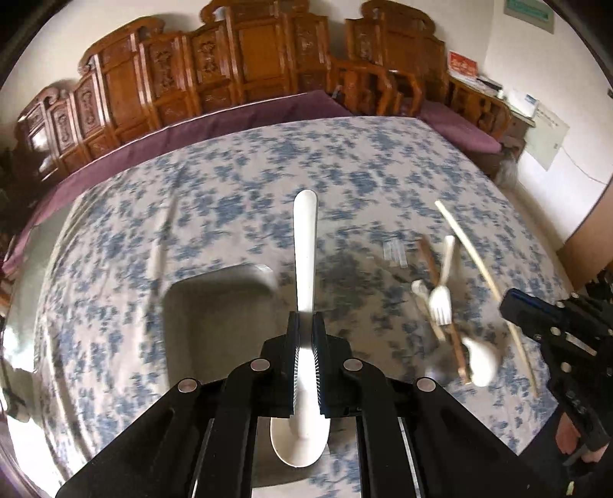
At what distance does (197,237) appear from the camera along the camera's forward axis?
12.69 inches

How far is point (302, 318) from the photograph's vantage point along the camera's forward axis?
0.12m

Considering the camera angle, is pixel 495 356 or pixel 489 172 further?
pixel 489 172

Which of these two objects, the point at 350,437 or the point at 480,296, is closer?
the point at 350,437

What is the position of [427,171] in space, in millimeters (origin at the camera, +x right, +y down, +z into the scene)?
(254, -187, 420)

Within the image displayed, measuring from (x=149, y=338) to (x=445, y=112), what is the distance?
1484 mm

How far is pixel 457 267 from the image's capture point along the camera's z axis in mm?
292

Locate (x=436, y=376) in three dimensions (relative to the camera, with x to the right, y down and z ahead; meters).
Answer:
(0.148, 0.131, 0.213)

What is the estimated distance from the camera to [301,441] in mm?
103

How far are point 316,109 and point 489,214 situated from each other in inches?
30.95

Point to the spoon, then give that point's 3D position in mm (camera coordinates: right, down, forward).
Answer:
[305, 245], at (0, -8, 127)

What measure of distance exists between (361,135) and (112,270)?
583 mm

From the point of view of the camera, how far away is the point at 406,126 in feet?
1.80

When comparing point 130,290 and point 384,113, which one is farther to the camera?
point 384,113

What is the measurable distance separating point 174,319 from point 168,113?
1.14 metres

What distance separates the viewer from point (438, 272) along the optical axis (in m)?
0.29

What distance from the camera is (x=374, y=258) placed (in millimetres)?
301

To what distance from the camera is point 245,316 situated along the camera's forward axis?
0.842 feet
